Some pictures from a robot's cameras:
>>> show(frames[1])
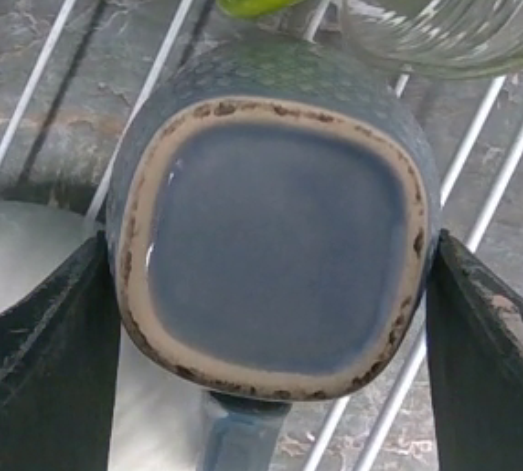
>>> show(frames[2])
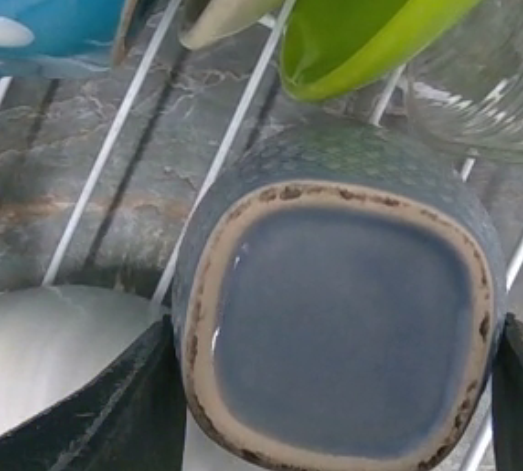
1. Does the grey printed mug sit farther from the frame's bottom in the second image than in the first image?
no
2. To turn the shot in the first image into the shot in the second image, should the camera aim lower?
no
